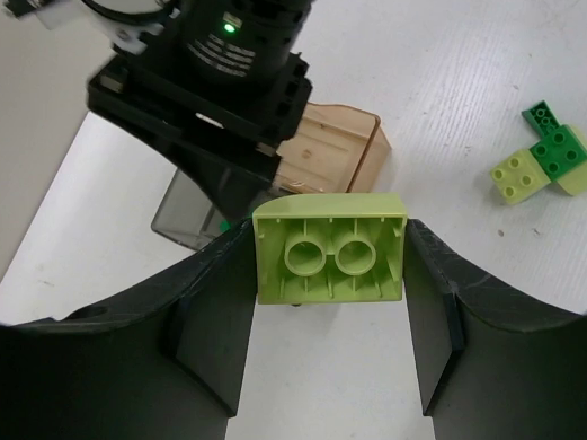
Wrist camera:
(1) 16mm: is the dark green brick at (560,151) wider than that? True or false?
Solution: True
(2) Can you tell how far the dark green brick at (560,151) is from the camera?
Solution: ~33.0cm
